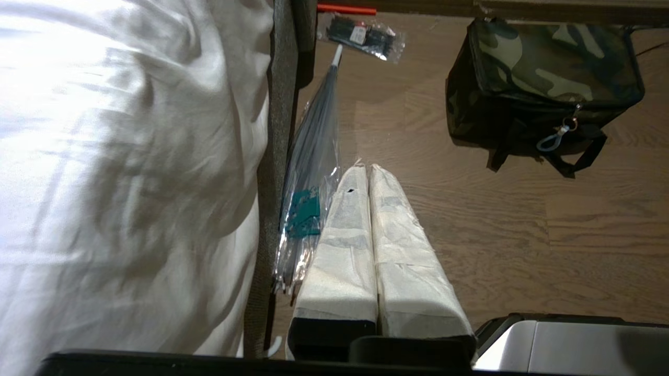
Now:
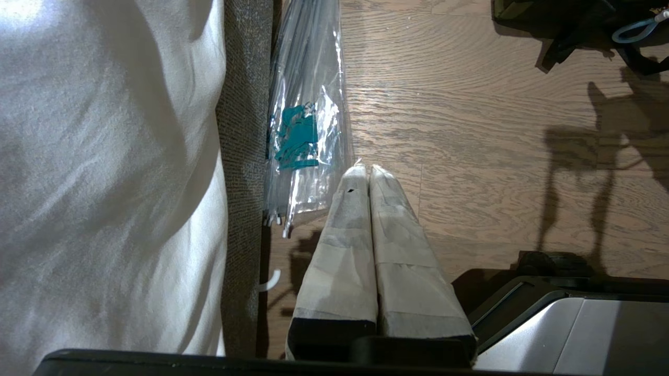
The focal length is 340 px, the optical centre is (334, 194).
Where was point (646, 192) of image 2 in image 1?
[596, 265]
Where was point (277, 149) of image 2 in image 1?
[287, 224]
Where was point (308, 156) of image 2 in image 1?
[312, 227]
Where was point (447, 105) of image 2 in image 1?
[422, 195]
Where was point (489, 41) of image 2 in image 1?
[450, 150]
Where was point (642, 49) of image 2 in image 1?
[562, 156]
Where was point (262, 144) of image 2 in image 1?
[277, 213]
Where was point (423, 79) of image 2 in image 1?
[402, 176]
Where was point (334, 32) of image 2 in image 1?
[334, 141]
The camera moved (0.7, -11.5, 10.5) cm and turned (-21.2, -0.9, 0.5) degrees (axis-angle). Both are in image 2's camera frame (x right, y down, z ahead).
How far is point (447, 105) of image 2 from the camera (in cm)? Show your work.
Same point in image 1: (422, 195)
Lens distortion: small
Corrected for the turn = (422, 195) rotated by (21.2, 0.9, -0.5) degrees = (434, 62)
Shift in y = 62 - 105 = -43 px
Pixels from centre = 62 - 194 = -132 px
Depth = (focal length * move down - pixels from centre * move ahead) / shift = (340 * (-11.5) - (-132) * 10.5) / (-43) = (-3910 - (-1386)) / (-43) = -2524 / (-43) = 58.7 cm
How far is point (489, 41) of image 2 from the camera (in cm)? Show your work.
Same point in image 1: (450, 150)
Lens distortion: small
Corrected for the turn = (450, 150) rotated by (21.2, 0.9, -0.5) degrees = (471, 7)
Shift in y = 7 - 41 = -34 px
Pixels from centre = 7 - 194 = -187 px
Depth = (focal length * move down - pixels from centre * move ahead) / shift = (340 * (-11.5) - (-187) * 10.5) / (-34) = (-3910 - (-1963.5)) / (-34) = -1946.5 / (-34) = 57.2 cm
